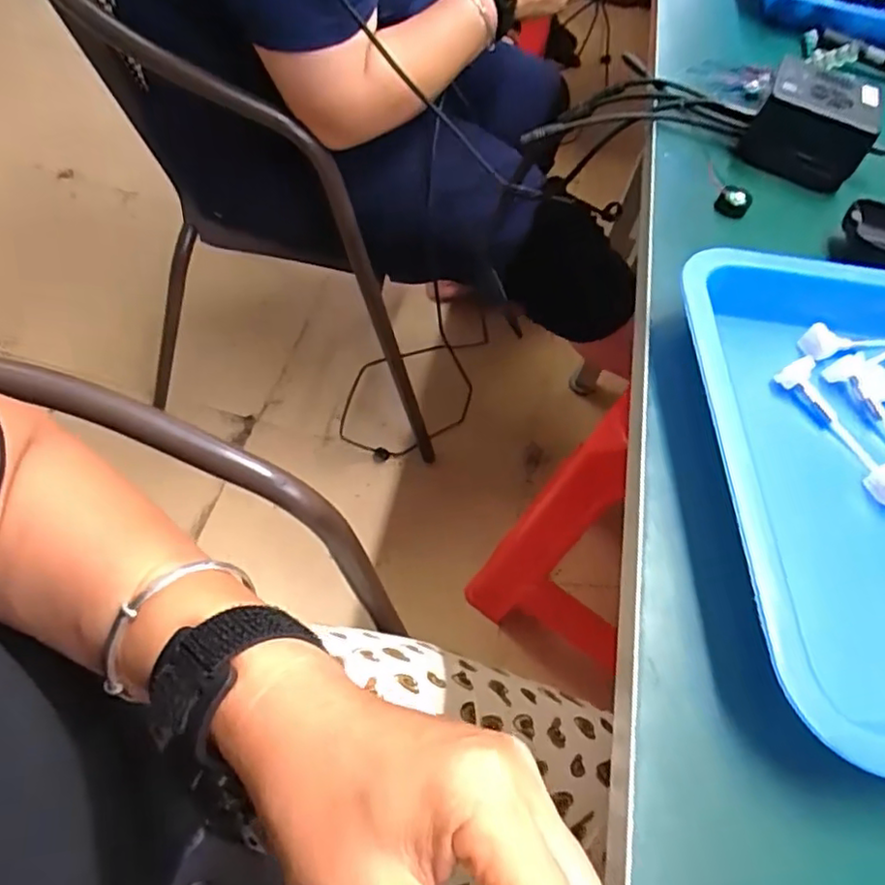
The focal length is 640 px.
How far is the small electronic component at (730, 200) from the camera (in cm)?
43.0
